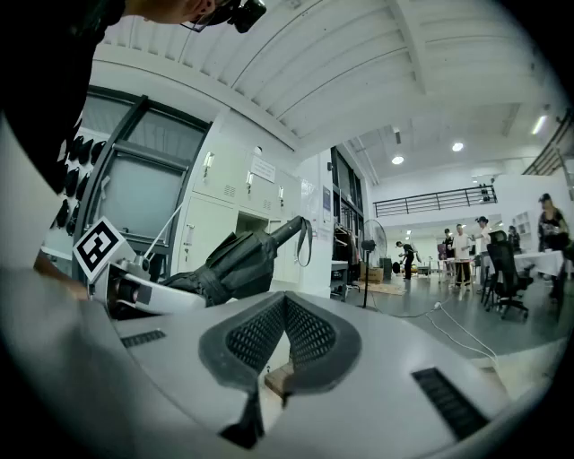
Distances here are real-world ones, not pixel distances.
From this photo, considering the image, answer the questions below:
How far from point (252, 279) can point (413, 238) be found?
22.764 feet

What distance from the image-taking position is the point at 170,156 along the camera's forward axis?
1.097 metres

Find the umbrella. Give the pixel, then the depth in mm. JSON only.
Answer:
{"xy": [235, 264], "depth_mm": 172}

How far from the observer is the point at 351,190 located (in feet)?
16.384

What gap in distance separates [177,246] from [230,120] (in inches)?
61.54

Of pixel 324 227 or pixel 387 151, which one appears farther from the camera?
pixel 387 151

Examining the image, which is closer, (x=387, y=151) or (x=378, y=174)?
(x=387, y=151)

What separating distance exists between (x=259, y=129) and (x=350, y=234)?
2.383 m

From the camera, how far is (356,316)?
67 millimetres

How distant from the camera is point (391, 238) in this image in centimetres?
519.2

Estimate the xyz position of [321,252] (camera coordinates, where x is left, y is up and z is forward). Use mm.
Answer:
(-344, -252, 1333)

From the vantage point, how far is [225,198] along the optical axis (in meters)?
0.764

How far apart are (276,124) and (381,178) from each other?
20.991 ft

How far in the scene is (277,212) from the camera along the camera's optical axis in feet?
3.436

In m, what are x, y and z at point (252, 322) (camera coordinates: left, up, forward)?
(0.020, -0.055, 0.068)

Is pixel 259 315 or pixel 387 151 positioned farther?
pixel 387 151

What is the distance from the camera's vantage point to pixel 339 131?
151.6cm

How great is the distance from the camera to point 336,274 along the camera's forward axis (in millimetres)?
2027
